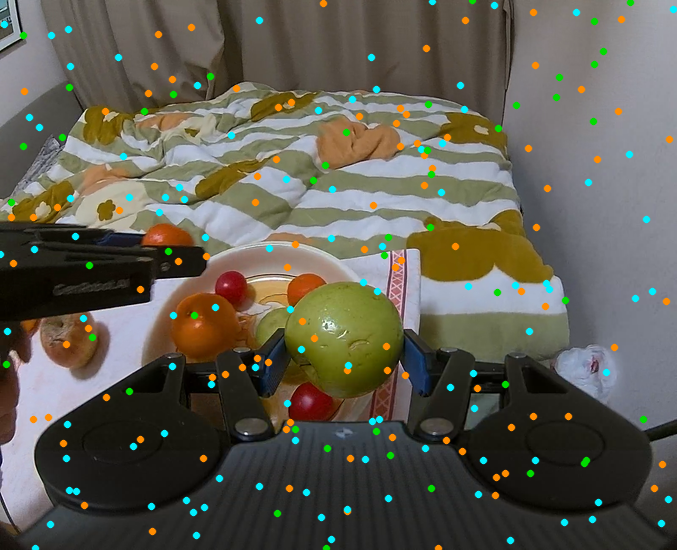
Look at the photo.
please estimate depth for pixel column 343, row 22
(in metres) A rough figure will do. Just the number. 0.96
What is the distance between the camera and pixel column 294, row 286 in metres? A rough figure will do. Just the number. 0.26
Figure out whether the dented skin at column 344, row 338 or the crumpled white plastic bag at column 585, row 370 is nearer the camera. dented skin
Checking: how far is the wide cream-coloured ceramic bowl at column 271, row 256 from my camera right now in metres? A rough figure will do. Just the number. 0.29
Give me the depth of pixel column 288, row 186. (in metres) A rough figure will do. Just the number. 0.68
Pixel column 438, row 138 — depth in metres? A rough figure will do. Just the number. 0.80
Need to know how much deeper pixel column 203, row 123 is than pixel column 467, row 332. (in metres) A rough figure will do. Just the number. 0.58
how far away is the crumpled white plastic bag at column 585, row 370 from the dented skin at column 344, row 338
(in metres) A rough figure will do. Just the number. 0.59
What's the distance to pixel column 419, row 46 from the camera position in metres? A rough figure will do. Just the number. 1.01
